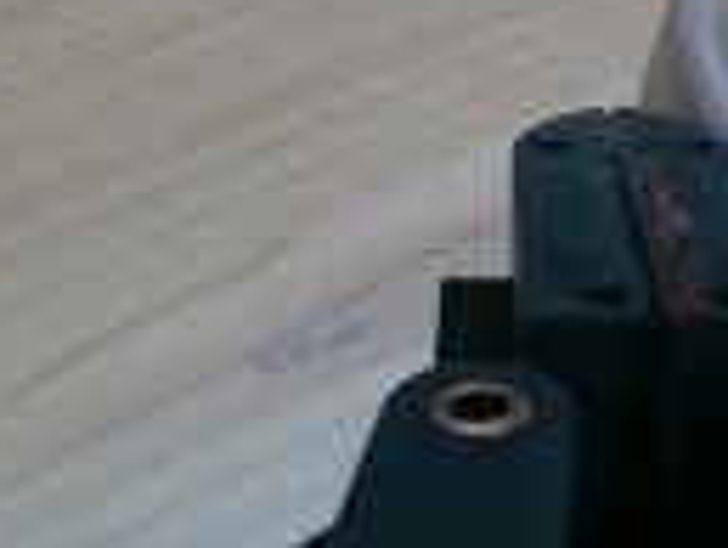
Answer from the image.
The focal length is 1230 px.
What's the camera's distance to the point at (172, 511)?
The point at (172, 511) lies at roughly 17.5 cm from the camera.

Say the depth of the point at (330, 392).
Looking through the camera, the point at (330, 392) is about 18.8 cm away.

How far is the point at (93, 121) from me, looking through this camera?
Relative to the camera, the point at (93, 121) sits at a depth of 22.1 cm.

